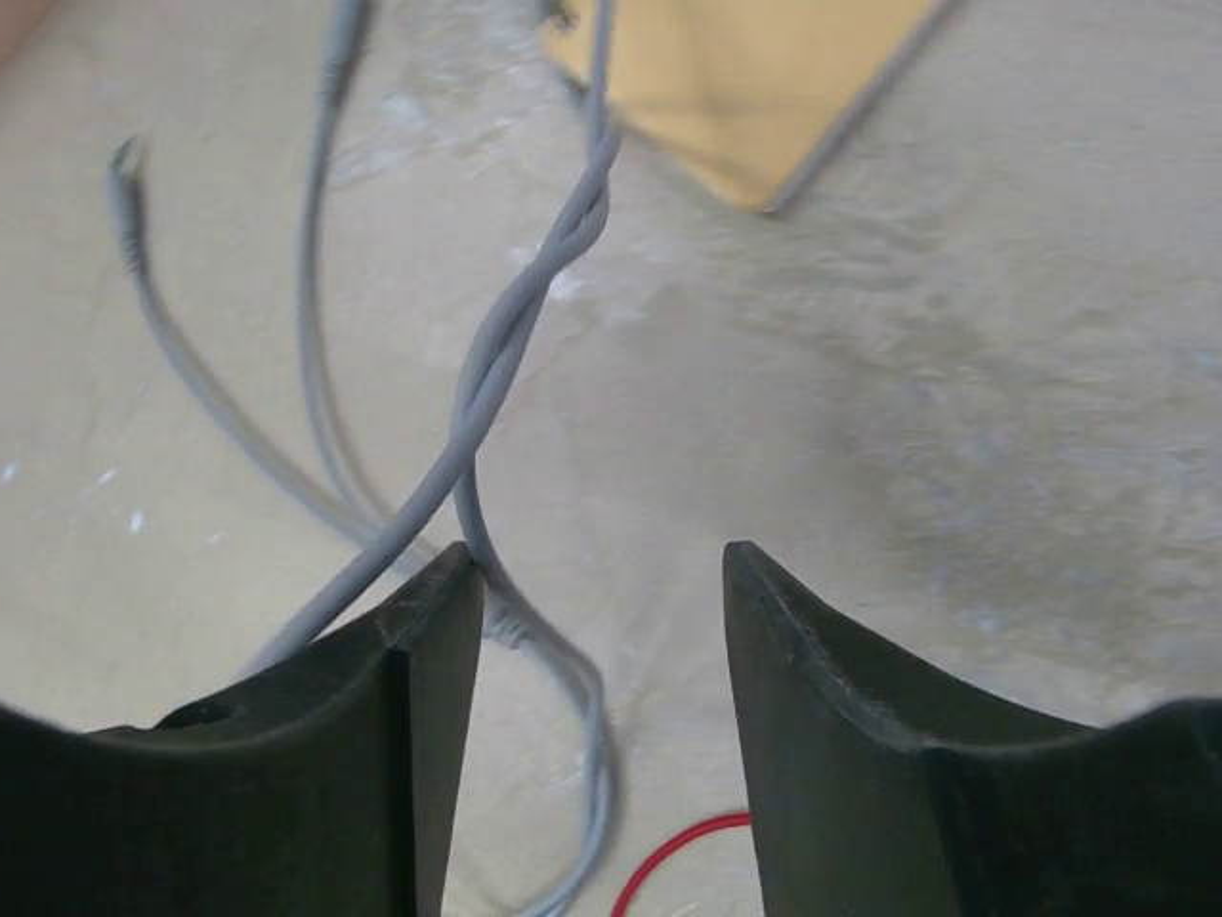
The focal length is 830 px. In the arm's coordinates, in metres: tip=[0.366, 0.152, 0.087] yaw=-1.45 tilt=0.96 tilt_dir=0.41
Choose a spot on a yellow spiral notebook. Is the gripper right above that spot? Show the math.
Yellow spiral notebook: at (749, 77)
Where the gripper would land: (713, 530)
Gap right in the image ≈ 0.013 m
Gap up in the image ≈ 0.113 m
Image right, in the arm's axes = (cos(yaw), sin(yaw)) = (cos(-1.45), sin(-1.45)) = (0.121, -0.993)
Image up, in the arm's axes = (-sin(yaw), cos(yaw)) = (0.993, 0.121)
Move = gap right · image right + gap up · image up = 0.013 · (0.121, -0.993) + 0.113 · (0.993, 0.121) = (0.114, 0.001) m
New position = tip + move = (0.366, 0.152) + (0.114, 0.001) = (0.480, 0.153) m
Length of the move = √(0.114² + 0.001²) = 0.114 m
Lined up (within 0.02 m)? 0.114 ≥ 0.02, so no
